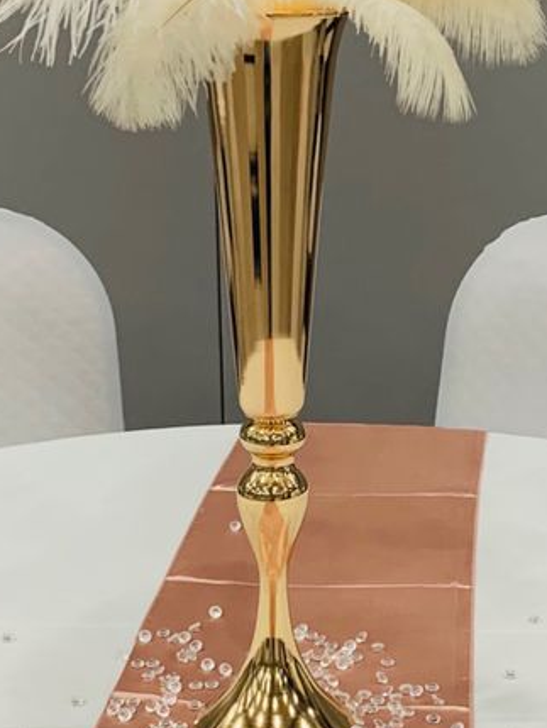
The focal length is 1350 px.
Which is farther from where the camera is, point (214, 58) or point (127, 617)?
point (127, 617)

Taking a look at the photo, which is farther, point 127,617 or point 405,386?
point 405,386

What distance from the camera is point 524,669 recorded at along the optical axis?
1.20m

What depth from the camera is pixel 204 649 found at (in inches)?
48.6

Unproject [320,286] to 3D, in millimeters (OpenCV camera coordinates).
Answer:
(102, -166, 2892)

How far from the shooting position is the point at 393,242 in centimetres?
285

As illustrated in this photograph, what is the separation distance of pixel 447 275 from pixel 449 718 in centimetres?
183

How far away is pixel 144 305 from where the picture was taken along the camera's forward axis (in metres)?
2.93

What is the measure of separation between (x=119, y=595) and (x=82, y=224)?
165 cm

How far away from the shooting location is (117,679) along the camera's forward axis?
3.92 ft

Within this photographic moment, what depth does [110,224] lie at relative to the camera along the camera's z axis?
287cm

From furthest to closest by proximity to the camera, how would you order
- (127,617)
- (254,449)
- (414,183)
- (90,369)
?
1. (414,183)
2. (90,369)
3. (127,617)
4. (254,449)

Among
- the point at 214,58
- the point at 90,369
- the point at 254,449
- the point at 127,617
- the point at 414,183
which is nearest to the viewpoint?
the point at 214,58

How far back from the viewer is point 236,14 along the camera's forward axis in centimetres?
84

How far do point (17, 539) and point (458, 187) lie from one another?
5.27ft

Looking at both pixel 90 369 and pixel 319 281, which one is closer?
pixel 90 369

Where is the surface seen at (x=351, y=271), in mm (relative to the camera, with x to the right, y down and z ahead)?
(166, -198, 2878)

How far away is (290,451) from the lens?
104 cm

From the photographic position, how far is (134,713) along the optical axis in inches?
45.1

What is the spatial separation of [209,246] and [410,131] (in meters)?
0.49

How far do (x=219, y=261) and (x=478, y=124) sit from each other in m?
0.62

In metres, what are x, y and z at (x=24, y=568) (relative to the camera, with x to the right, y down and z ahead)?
(-0.25, 0.21, 1.40)

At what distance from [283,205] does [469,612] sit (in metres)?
0.50
